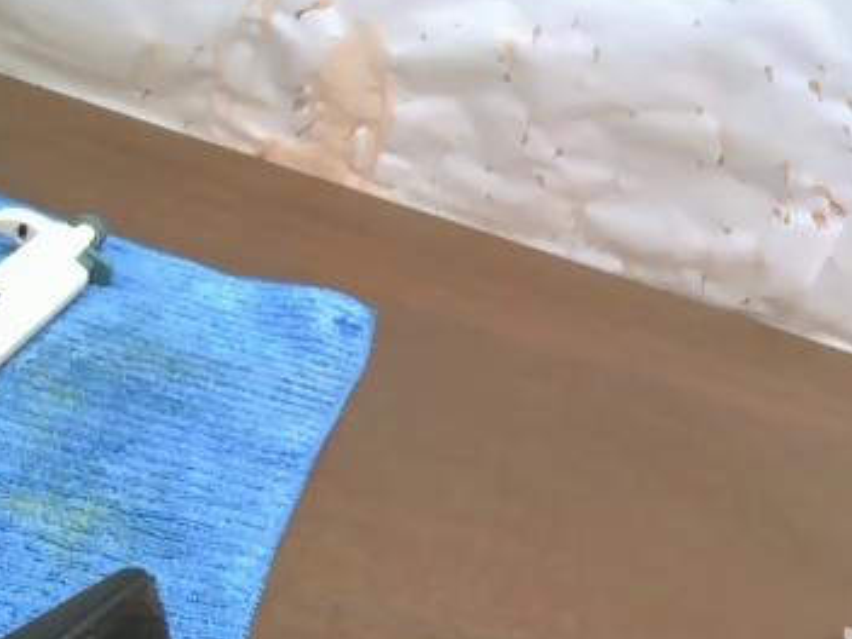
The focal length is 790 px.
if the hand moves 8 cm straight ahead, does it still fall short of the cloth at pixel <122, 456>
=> yep
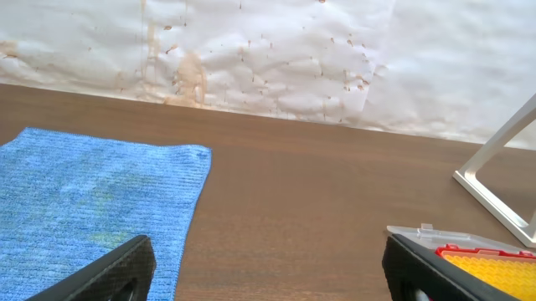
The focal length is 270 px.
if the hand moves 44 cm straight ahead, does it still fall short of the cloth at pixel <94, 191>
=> nope
